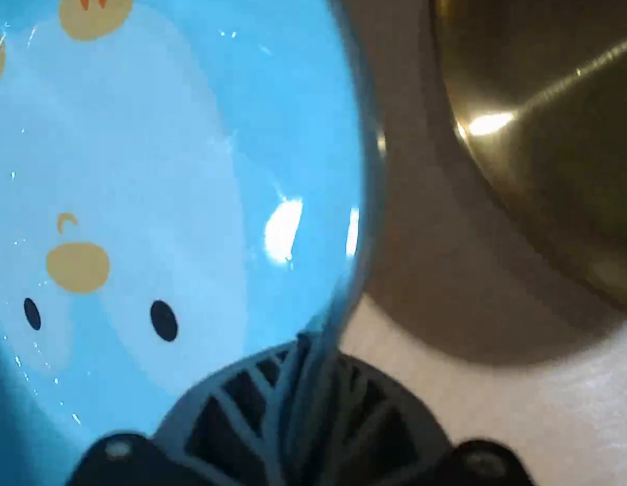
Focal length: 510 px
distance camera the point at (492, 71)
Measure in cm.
It's roughly 18.3 cm from the lens.
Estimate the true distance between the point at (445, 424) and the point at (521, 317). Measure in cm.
Roughly 7.2 cm.
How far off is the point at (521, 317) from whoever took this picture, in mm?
Its depth is about 207 mm.
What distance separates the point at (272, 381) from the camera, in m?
It's roughly 0.091 m from the lens.
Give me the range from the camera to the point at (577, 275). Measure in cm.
Roughly 17.1 cm from the viewpoint.
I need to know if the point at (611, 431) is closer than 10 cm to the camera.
no
